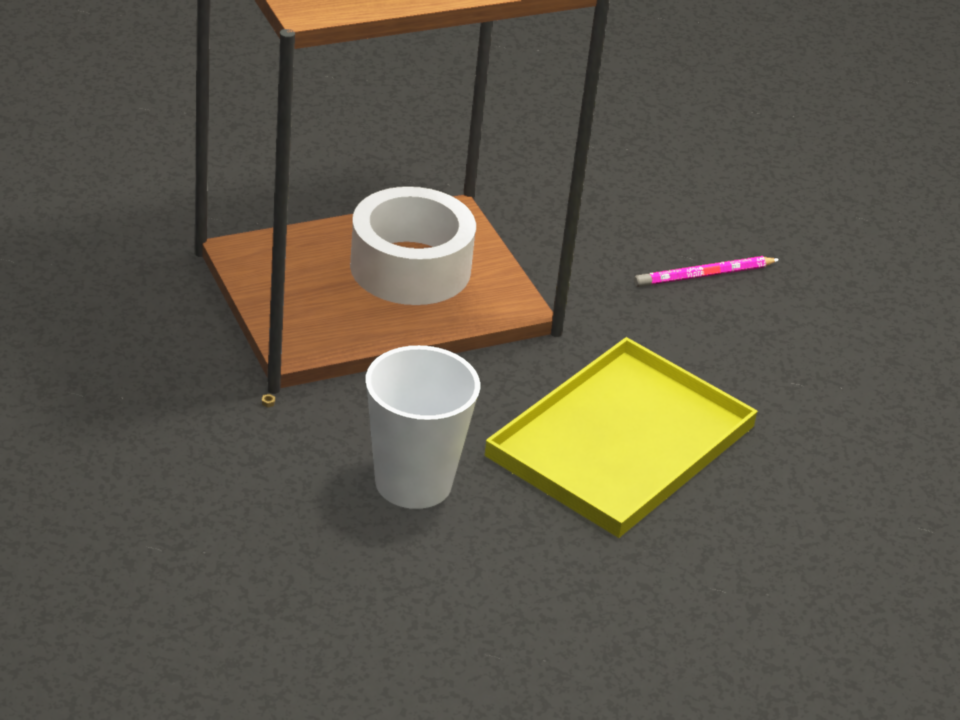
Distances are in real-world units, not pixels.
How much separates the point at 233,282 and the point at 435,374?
25.7 centimetres

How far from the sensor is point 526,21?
7.419ft

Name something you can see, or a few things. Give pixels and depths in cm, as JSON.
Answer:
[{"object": "pencil", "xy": [702, 271], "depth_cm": 193.8}, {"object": "tray", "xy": [620, 436], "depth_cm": 176.3}]

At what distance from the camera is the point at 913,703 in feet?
5.148

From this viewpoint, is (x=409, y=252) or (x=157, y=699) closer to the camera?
(x=157, y=699)

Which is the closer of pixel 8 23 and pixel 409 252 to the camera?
pixel 409 252

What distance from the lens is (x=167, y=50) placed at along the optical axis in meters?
2.157

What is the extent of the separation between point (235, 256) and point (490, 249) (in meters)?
0.221

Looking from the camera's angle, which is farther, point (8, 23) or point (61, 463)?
point (8, 23)

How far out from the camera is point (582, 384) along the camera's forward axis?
1.809 meters

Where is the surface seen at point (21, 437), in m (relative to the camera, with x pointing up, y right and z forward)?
(-0.060, -0.352, 1.703)

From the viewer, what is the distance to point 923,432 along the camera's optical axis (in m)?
1.805

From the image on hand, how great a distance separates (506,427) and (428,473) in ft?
0.357

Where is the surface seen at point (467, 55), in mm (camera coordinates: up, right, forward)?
(302, -12, 2199)

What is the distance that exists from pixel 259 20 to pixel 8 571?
804mm

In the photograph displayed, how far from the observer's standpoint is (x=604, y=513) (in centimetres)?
167.3

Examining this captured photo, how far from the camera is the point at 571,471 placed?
1.725 meters

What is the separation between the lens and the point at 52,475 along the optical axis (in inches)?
65.88
